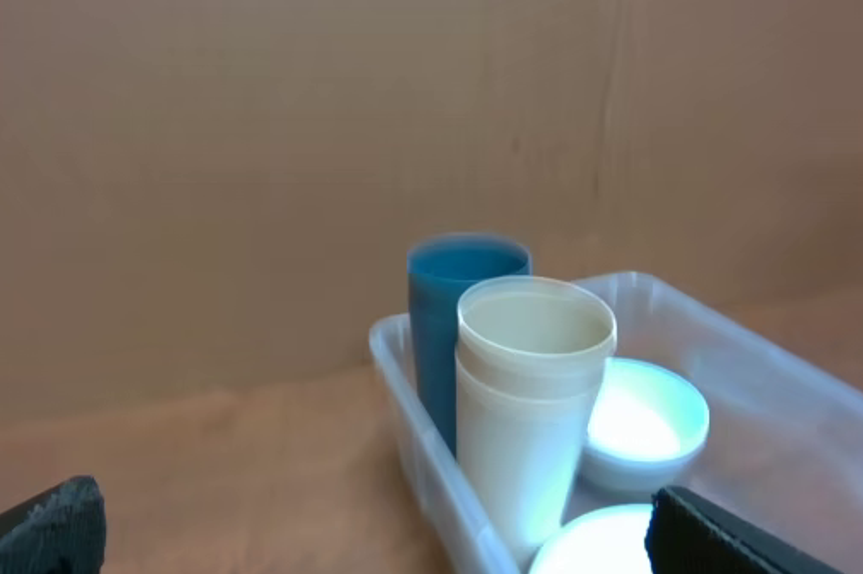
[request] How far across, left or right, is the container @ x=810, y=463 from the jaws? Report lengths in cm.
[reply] 31.0cm right
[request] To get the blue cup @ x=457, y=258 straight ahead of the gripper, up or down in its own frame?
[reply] down
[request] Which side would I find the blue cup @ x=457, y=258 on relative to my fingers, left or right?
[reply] right
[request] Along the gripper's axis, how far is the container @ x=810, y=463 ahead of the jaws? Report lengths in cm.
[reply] 23.8cm
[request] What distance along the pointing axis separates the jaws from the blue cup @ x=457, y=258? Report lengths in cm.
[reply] 33.2cm
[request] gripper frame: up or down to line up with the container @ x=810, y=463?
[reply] down
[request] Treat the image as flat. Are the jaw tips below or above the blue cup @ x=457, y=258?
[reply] below
